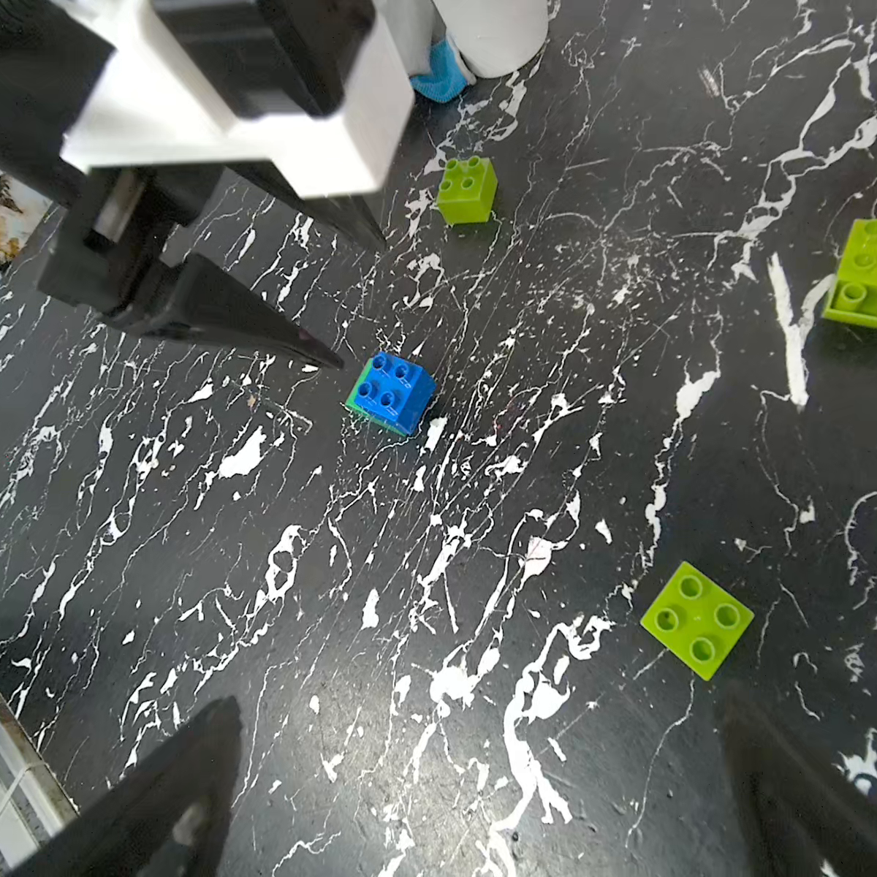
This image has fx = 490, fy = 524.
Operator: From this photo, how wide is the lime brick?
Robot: 3.8 centimetres.
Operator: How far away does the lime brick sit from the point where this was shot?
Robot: 31.8 centimetres.
